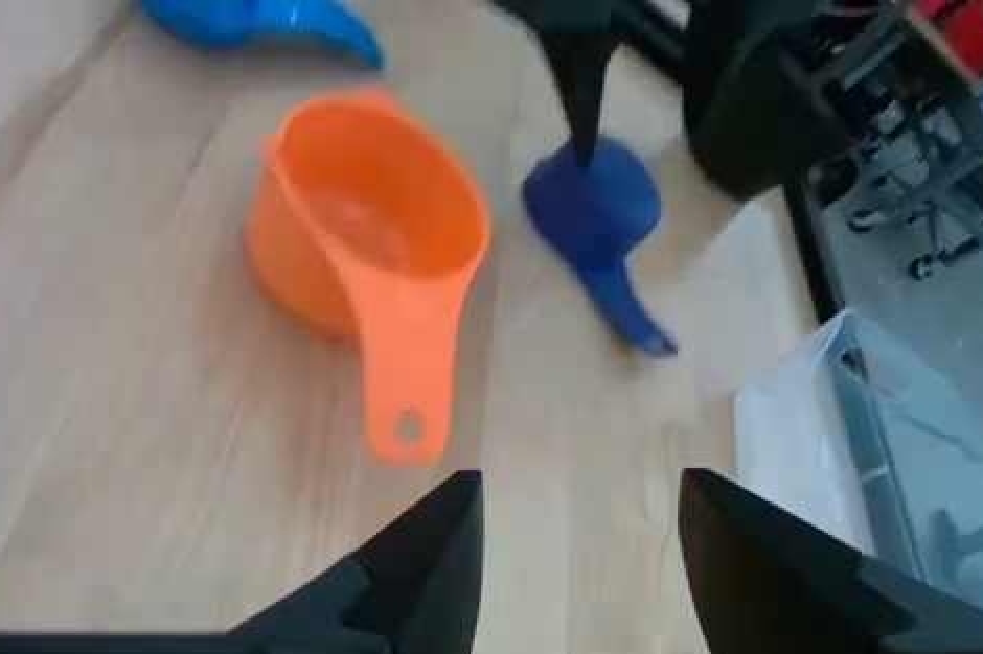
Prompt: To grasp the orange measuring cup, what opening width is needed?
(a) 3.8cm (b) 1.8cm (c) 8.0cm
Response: c

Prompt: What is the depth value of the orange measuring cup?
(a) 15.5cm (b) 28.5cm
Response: b

